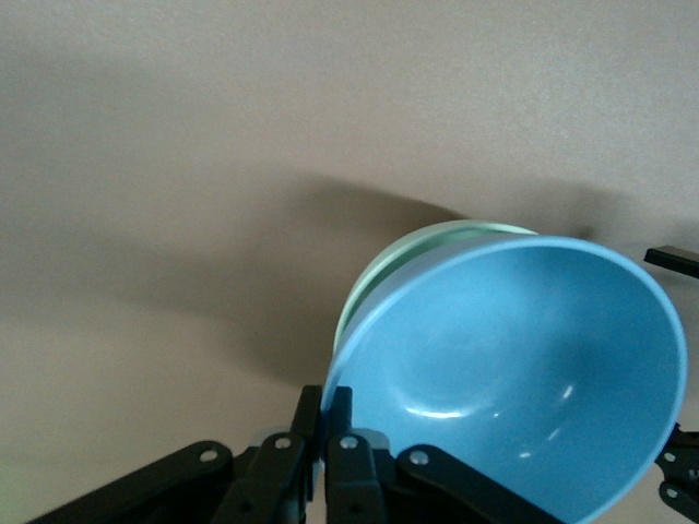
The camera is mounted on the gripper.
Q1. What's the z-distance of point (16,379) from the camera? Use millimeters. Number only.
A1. 263

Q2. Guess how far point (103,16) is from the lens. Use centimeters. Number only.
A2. 19.5

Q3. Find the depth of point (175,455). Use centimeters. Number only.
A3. 11.1

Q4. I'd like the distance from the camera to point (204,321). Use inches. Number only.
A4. 10.1

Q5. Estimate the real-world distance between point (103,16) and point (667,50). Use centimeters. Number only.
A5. 27.9

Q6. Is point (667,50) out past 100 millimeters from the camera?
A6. Yes

